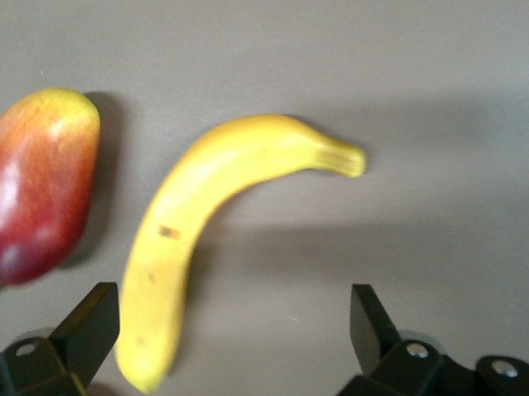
In gripper terms, how much left/right and up/down until the tool tip points at the red-yellow mango? Tell me briefly. Just 11.1 centimetres left and 4.4 centimetres up.
From the tips of the fingers, how far is it to the banana? Tell me briefly. 6.0 centimetres away.
how far is the red-yellow mango in front of gripper along the direction its pointing
Tell me briefly. The red-yellow mango: 4.5 centimetres.
